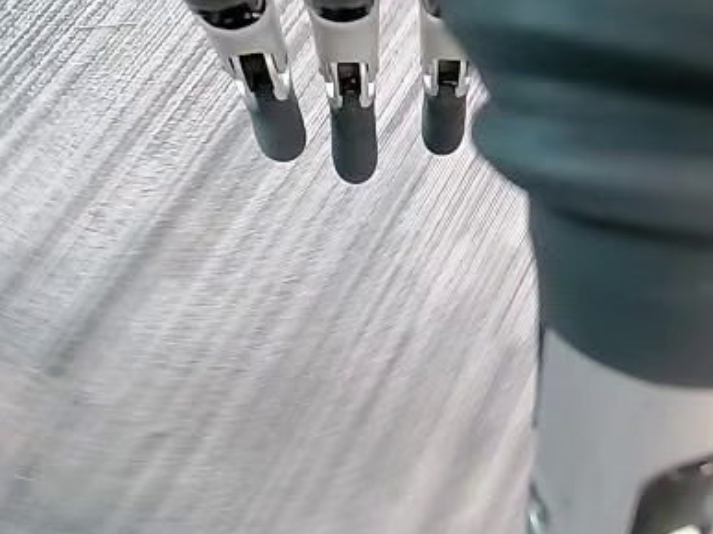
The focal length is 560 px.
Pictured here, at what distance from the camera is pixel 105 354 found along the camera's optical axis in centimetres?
49.7

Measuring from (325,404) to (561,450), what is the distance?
0.499m

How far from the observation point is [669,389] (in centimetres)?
6.1

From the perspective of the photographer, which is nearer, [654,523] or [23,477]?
[654,523]

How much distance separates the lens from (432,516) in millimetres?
589

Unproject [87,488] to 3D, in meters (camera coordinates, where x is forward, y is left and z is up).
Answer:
(0.483, 0.224, -0.185)

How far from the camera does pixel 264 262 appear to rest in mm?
552

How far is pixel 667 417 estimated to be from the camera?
0.062m

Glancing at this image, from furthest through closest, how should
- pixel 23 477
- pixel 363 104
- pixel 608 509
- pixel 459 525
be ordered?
pixel 459 525 → pixel 23 477 → pixel 363 104 → pixel 608 509

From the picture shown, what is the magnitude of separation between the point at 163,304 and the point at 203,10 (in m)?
0.463

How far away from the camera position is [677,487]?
84mm

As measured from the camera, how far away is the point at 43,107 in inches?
19.83

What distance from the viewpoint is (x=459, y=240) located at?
25.00 inches

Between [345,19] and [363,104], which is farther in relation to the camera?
[363,104]

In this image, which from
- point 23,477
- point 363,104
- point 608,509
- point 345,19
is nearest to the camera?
point 608,509

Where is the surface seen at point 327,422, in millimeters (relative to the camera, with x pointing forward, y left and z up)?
(557, 28, -154)

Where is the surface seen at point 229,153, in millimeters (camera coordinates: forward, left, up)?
(553, 126, 114)

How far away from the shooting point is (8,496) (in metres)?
0.465

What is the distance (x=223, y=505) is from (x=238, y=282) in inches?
7.98

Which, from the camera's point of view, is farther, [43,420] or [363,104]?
[43,420]

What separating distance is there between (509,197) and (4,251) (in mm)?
524

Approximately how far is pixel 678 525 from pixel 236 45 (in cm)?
11.9

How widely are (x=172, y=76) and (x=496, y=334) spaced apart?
445 millimetres
